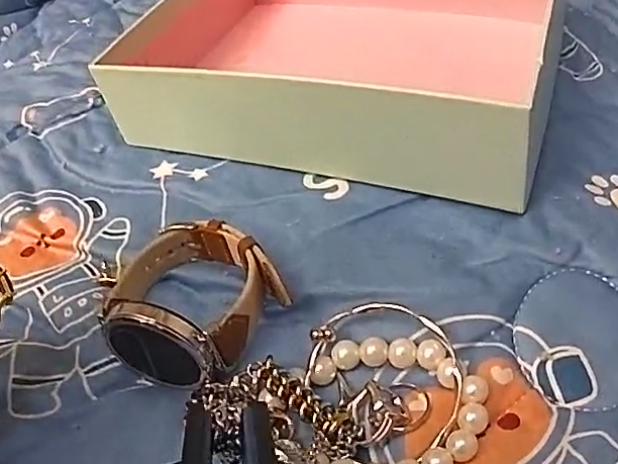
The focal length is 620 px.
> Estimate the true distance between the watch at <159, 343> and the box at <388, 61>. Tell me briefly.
Close to 7.8 in.
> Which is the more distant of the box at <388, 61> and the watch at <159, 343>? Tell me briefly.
The box sits farther back.
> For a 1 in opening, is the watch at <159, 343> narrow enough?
No
